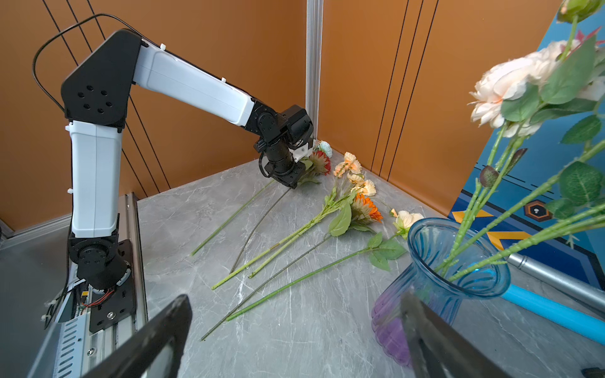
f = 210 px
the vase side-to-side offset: Right: 7.1 inches
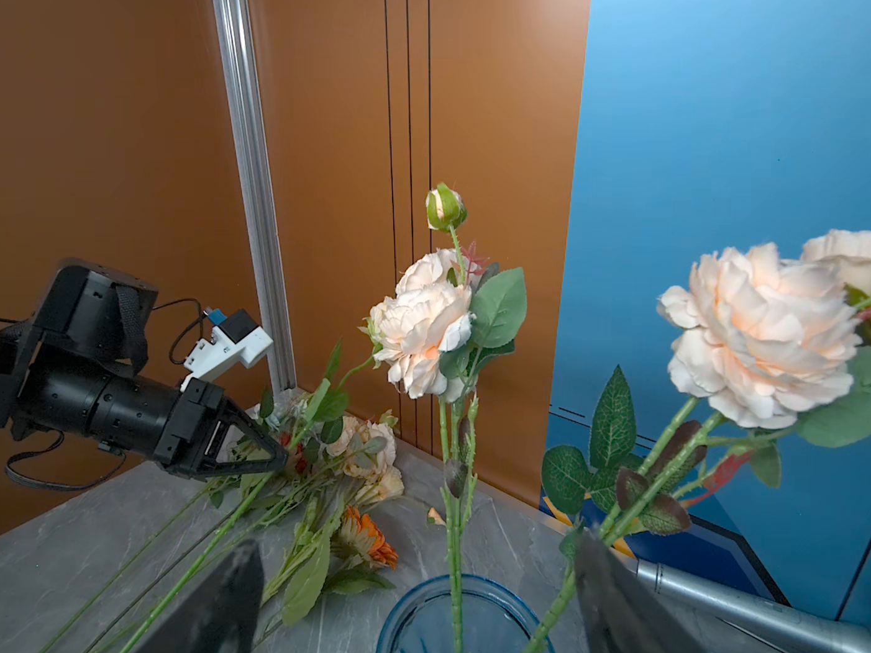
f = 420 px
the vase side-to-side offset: Left: 0.2 inches
